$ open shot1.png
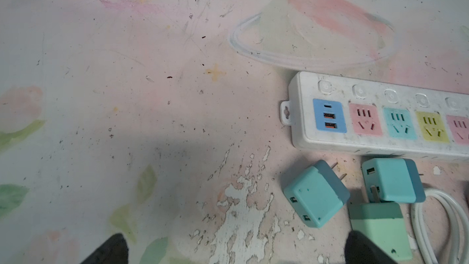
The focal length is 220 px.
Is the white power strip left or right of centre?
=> right
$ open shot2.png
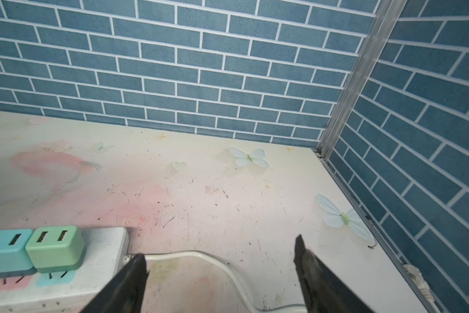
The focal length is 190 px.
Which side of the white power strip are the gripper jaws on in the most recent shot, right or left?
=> right
